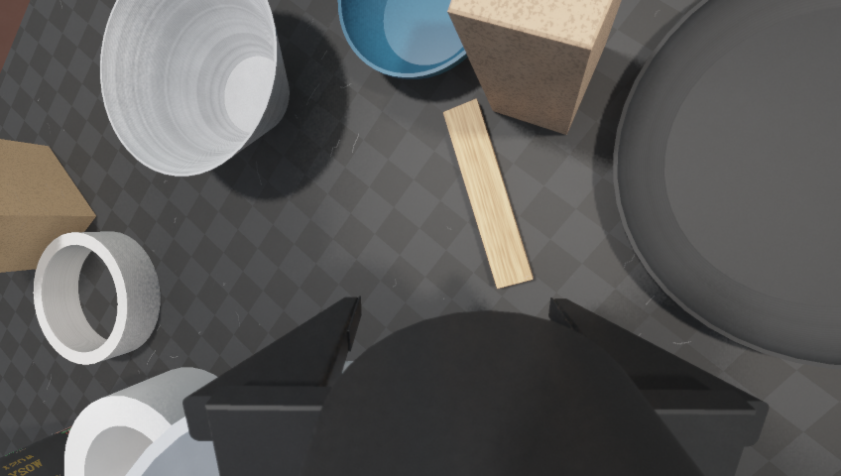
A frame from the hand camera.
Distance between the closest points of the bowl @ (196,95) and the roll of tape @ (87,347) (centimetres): 9.2
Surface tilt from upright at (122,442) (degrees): 0
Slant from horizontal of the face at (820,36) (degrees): 0
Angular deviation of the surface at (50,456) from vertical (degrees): 0
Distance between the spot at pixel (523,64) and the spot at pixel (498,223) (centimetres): 9.1
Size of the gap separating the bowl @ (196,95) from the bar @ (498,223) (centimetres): 8.4
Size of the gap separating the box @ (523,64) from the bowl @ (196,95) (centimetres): 9.4
